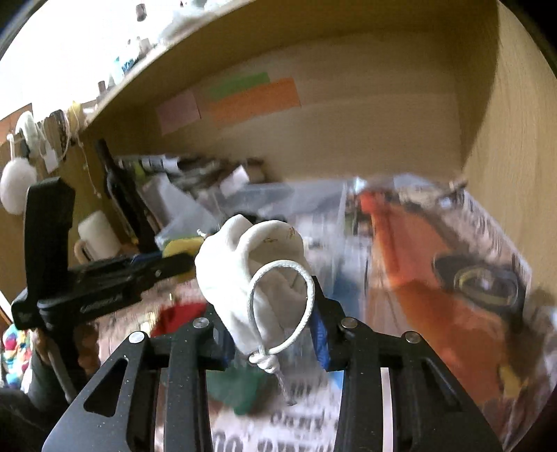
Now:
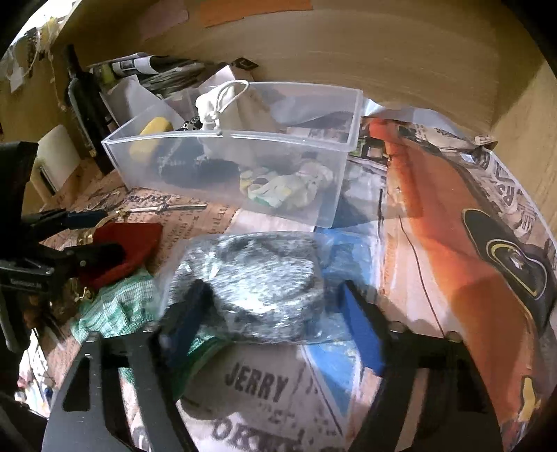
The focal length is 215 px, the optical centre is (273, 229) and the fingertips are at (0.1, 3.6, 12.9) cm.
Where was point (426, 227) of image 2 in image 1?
[401, 279]
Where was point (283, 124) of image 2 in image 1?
[293, 214]
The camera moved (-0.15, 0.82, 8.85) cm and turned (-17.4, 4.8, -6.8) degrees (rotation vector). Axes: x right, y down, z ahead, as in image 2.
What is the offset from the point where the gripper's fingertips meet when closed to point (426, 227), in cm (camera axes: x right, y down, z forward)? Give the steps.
In image 1: (401, 279)
Lens distortion: too large to triangulate
Depth ≈ 14.5 cm
Right of the camera ≈ 12.7 cm
Down from the camera ≈ -0.2 cm
From the fingertips = (right, down, depth) - fingertips = (12.7, -0.2, 14.5) - (0.1, 3.6, 12.9) = (12.6, -3.8, 1.6) cm
Between the fingers? no
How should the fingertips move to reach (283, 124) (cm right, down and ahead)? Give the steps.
In image 1: (293, 214)
Lens distortion: too large to triangulate
Depth ≈ 28.3 cm
Right of the camera ≈ 1.4 cm
Down from the camera ≈ -15.2 cm
From the fingertips = (right, down, depth) - fingertips = (1.4, -15.2, 28.3) - (0.1, 3.6, 12.9) = (1.3, -18.8, 15.4) cm
Between the fingers? no
